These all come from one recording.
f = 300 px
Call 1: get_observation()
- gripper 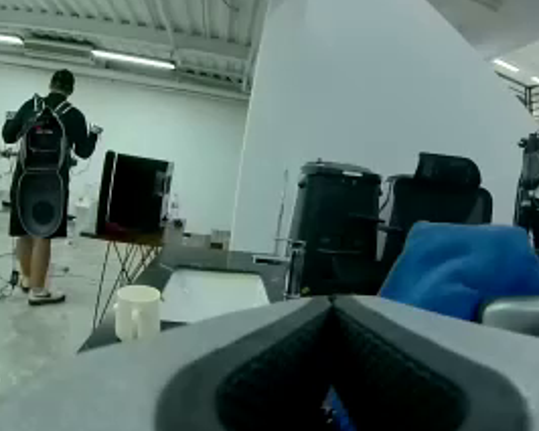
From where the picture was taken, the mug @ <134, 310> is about 56cm away.
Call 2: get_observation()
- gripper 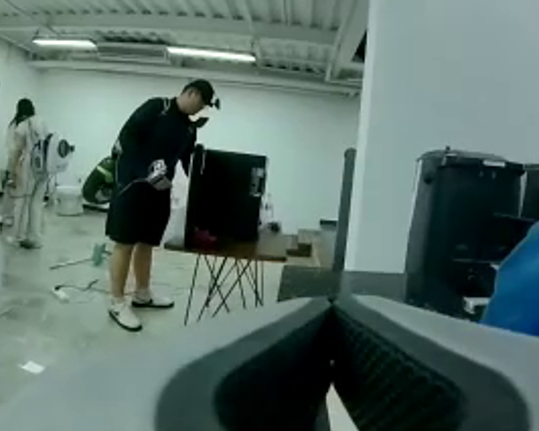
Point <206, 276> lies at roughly 321cm from the camera.
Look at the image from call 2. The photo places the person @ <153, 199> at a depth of 210cm.
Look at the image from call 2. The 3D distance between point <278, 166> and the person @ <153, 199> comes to 273cm.
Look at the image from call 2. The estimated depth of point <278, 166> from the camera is 459cm.
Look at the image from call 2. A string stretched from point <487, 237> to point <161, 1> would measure 397cm.
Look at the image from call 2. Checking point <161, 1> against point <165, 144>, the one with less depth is point <165, 144>.
